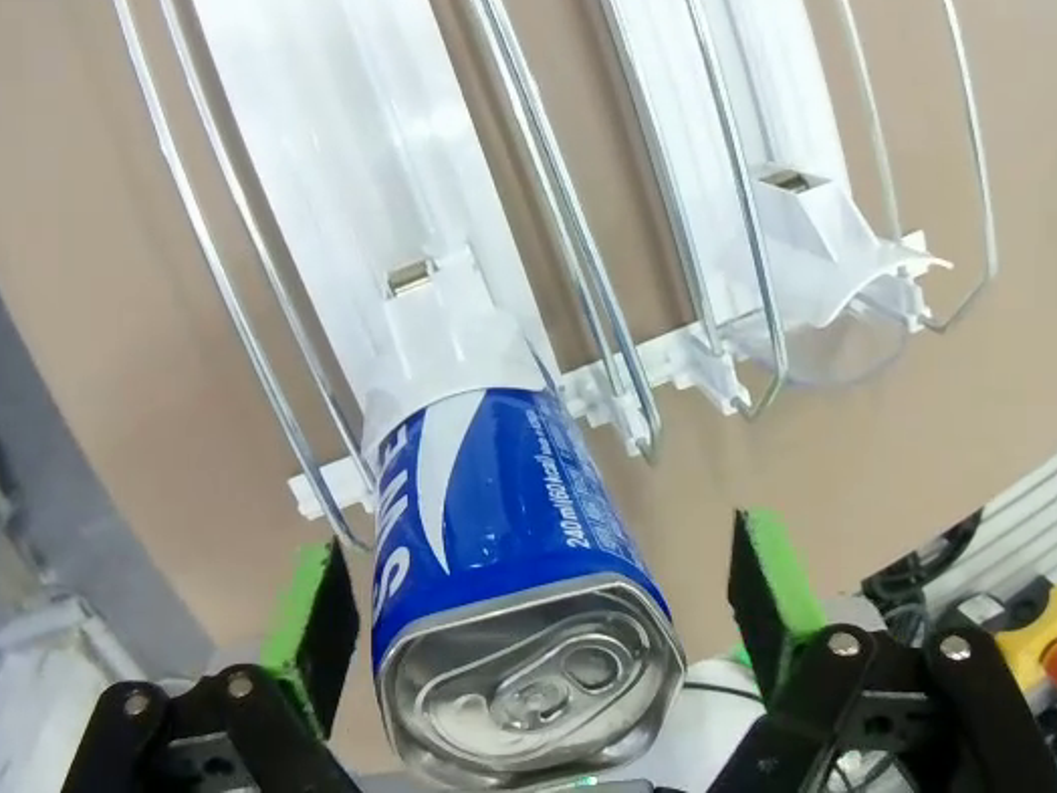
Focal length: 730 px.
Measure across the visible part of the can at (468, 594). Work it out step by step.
Physical size ≈ 4.6 cm
Endpoints: (373, 617), (640, 555)
Apparent size = √((640 − 373)² + (617 − 555)²) = 274 px
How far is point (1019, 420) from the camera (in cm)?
29.5
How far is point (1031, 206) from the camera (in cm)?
25.8
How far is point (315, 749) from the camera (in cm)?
8.6
